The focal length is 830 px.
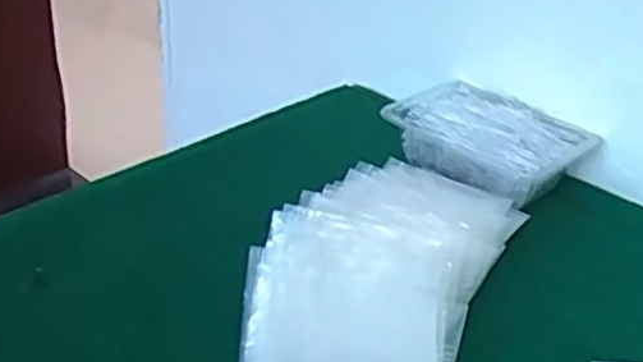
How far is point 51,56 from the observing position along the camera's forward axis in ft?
6.896

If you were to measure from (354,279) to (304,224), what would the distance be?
0.214ft

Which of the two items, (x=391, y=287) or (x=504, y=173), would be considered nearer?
(x=391, y=287)

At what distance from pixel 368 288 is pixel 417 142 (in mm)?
265

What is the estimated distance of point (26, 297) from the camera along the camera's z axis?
2.373ft

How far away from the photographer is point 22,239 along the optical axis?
713 millimetres

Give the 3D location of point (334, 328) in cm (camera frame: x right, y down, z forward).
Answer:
(0.8, 9.5, 54.0)

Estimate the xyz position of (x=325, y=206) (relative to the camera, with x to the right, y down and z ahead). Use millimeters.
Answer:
(3, 19, 630)

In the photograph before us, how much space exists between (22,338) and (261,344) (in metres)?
0.294

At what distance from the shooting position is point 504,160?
73.1cm

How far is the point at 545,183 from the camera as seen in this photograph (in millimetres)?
738

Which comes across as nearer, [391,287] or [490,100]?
[391,287]

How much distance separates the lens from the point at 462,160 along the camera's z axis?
76.3 centimetres

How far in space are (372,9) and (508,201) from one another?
1.766 feet

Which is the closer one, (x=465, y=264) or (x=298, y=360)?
(x=298, y=360)

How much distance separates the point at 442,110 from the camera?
792 mm

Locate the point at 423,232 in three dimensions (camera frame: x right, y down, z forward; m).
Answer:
(0.073, 0.037, 0.594)

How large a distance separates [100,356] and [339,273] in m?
0.359

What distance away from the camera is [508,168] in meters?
0.719

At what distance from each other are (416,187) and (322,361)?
0.209m

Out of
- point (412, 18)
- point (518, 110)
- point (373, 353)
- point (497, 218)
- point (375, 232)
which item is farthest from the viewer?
point (412, 18)

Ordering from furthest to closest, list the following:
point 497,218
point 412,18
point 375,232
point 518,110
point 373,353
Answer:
1. point 412,18
2. point 518,110
3. point 497,218
4. point 375,232
5. point 373,353

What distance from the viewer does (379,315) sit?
1.779 ft
